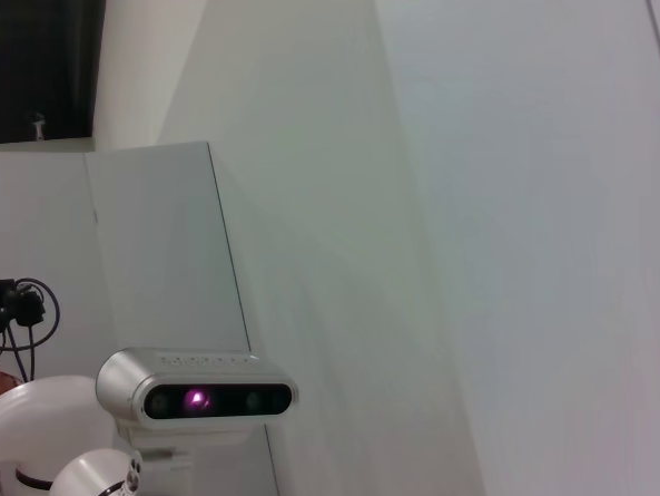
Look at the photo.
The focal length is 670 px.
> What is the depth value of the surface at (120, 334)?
The surface at (120, 334) has a depth from the camera of 137.0 cm.
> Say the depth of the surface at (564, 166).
The surface at (564, 166) appears at a camera distance of 55.7 cm.
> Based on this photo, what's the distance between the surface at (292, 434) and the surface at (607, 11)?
The Euclidean distance from the surface at (292, 434) to the surface at (607, 11) measures 98.3 cm.
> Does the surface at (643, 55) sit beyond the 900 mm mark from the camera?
No
